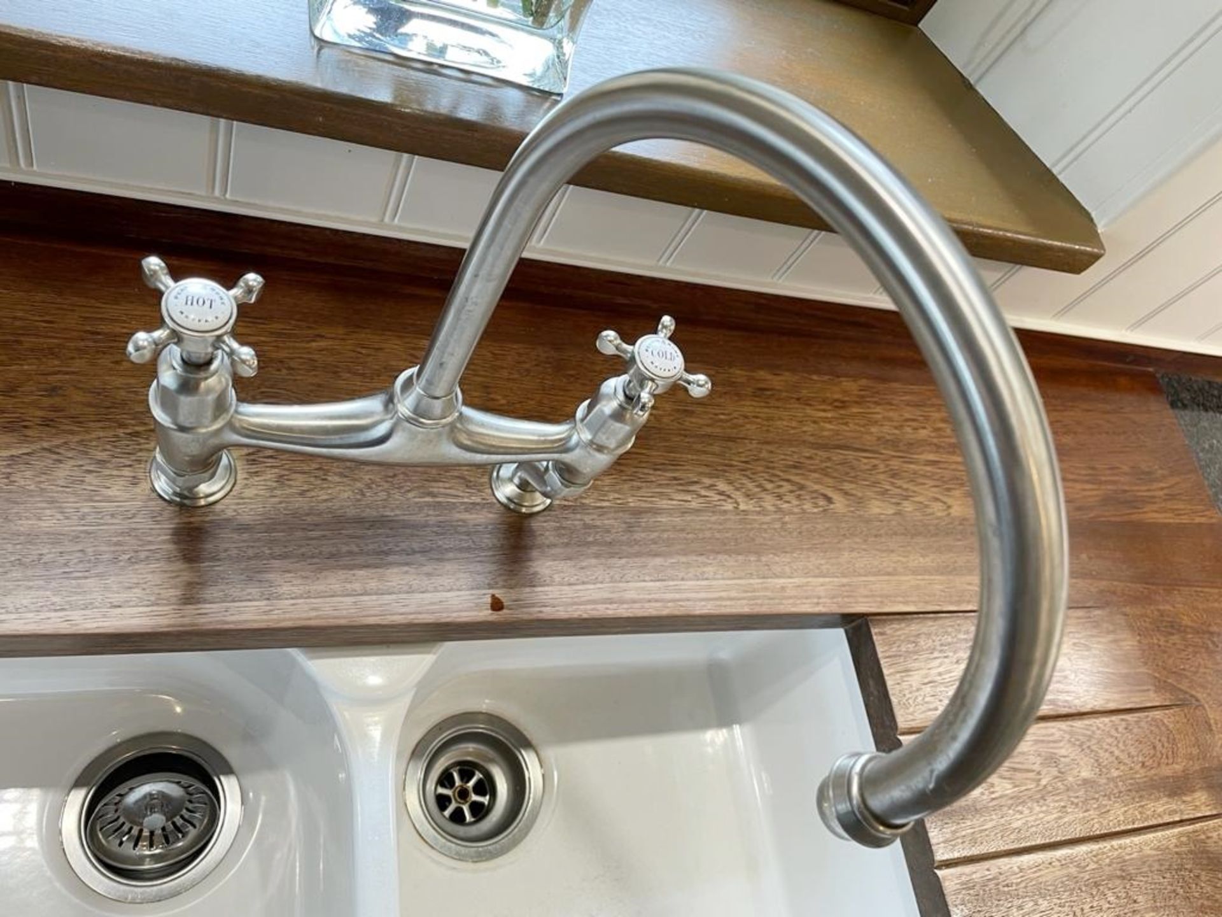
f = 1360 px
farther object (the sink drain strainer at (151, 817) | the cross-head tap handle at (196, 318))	sink drain strainer
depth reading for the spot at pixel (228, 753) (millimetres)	824
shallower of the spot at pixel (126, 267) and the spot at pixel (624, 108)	spot at pixel (624, 108)
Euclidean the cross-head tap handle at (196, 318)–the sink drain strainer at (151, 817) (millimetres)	352
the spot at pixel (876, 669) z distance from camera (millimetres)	828
